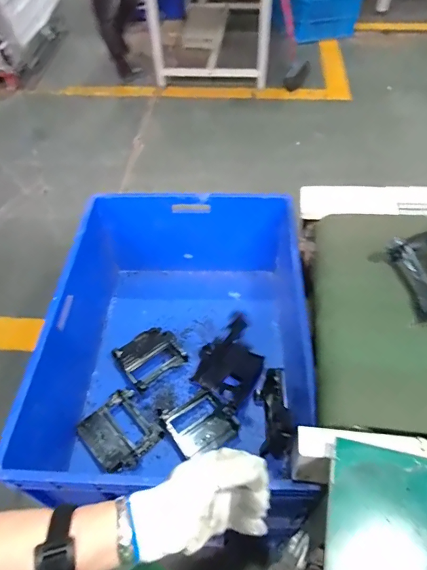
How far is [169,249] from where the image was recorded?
4.452 ft

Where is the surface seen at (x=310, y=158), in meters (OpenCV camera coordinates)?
(0.574, -0.753, 2.430)

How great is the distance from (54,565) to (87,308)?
1.03m

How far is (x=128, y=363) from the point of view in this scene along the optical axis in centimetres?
119.7

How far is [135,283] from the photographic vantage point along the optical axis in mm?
1383

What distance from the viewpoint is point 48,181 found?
222.8 centimetres

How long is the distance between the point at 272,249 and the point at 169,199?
1.265 ft

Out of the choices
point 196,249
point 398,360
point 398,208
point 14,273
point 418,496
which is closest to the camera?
point 418,496

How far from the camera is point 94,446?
41.40 inches

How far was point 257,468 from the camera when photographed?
0.43 meters

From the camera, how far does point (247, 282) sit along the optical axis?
1406 mm

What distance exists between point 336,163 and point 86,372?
180.7cm

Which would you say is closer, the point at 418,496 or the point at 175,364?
the point at 418,496

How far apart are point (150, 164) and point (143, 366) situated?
1514 mm

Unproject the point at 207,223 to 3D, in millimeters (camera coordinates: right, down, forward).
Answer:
(-18, -196, 1299)

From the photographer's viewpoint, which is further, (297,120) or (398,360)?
(297,120)

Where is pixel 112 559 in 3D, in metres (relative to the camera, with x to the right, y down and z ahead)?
(-0.097, 0.263, 0.393)

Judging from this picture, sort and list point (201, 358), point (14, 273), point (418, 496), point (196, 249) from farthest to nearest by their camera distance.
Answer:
1. point (14, 273)
2. point (196, 249)
3. point (201, 358)
4. point (418, 496)

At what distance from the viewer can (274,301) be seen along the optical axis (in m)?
1.36

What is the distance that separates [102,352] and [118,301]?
0.616 feet

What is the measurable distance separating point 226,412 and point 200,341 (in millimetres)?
251

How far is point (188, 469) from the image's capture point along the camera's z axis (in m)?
0.44
